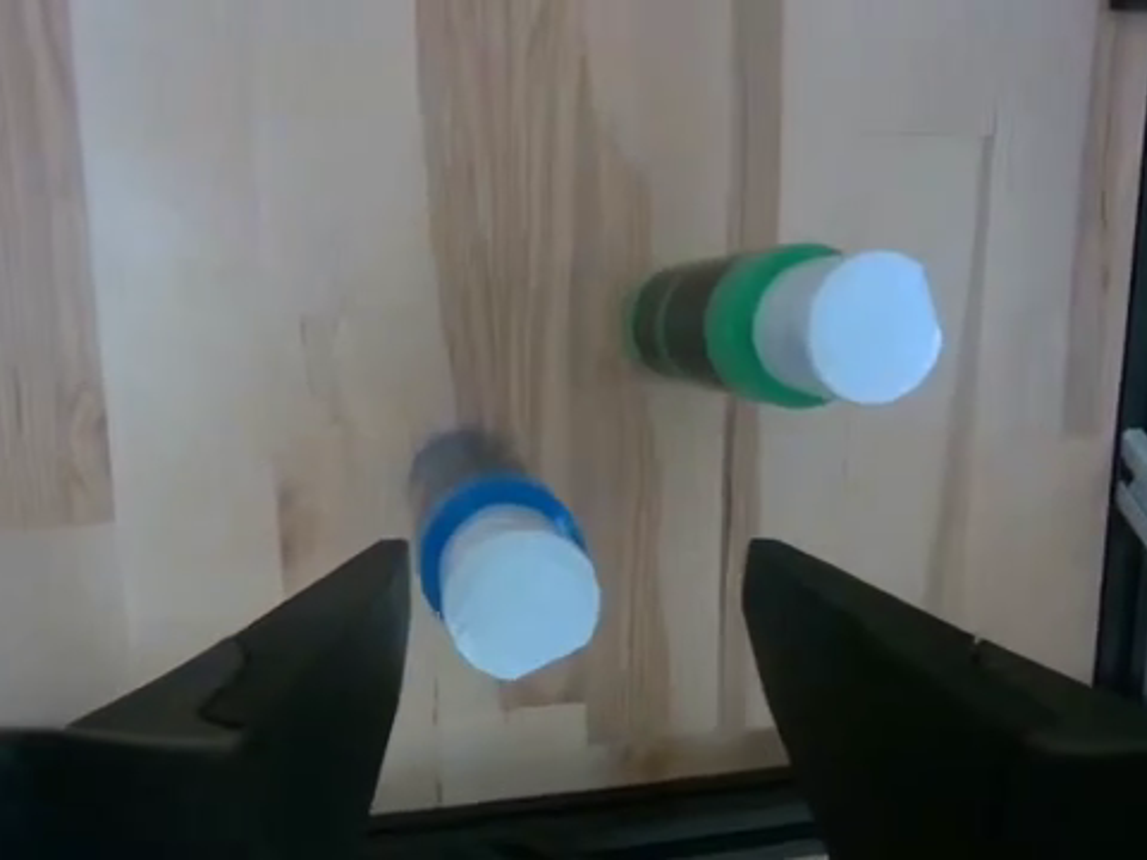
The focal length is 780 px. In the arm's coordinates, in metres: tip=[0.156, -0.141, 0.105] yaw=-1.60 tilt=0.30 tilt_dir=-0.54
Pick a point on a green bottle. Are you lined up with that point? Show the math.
Green bottle: at (782, 328)
Going straight down, the gripper lands at: (560, 537)
Offset right in the image ≈ 0.044 m
Offset up in the image ≈ 0.036 m
Image right, in the arm's axes = (cos(yaw), sin(yaw)) = (cos(-1.60), sin(-1.60)) = (-0.029, -1.000)
Image up, in the arm's axes = (-sin(yaw), cos(yaw)) = (1.000, -0.029)
Move = offset right × image right + offset up × image up = 0.044 × (-0.029, -1.000) + 0.036 × (1.000, -0.029) = (0.035, -0.045) m
Goal = tip + move = (0.156, -0.141) + (0.035, -0.045) = (0.191, -0.186) m
Length of the move = √(0.035² + (-0.045)²) = 0.057 m
Lined up (within 0.02 m)? 0.057 ≥ 0.02, so no
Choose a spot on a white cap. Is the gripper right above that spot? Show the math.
White cap: at (498, 555)
Going straight down, the gripper lands at: (560, 537)
Offset right in the image ≈ -0.010 m
Offset up in the image ≈ -0.003 m
Image right, in the arm's axes = (cos(yaw), sin(yaw)) = (cos(-1.60), sin(-1.60)) = (-0.029, -1.000)
Image up, in the arm's axes = (-sin(yaw), cos(yaw)) = (1.000, -0.029)
Move = offset right × image right + offset up × image up = -0.010 × (-0.029, -1.000) + (-0.003) × (1.000, -0.029) = (-0.003, 0.010) m
Goal = tip + move = (0.156, -0.141) + (-0.003, 0.010) = (0.153, -0.131) m
Length of the move = √((-0.003)² + 0.010²) = 0.010 m
Lined up (within 0.02 m)? 0.010 < 0.02, so yes
